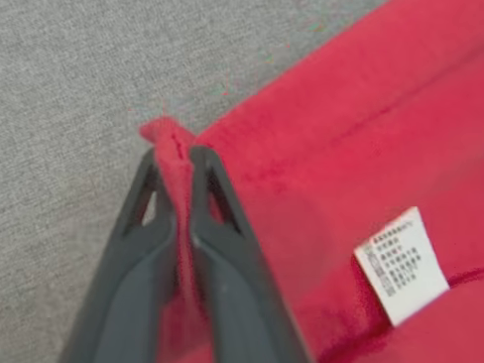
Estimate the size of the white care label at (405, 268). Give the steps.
Actual span ≈ 2.8 cm
Edges: (384, 228), (425, 306)
Span in pixels = sqrt((425 - 384)^2 + (306 - 228)^2) = 88 px
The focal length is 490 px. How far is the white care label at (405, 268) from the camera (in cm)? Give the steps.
Depth = focal length * actual span / span in pixels = 490 * 2.8 / 88 = 15.6 cm
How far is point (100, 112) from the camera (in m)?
0.175
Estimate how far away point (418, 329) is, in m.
0.156
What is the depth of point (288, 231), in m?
0.162
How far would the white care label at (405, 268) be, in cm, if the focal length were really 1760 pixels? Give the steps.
Depth = focal length * actual span / span in pixels = 1760 * 2.8 / 88 = 56.0 cm
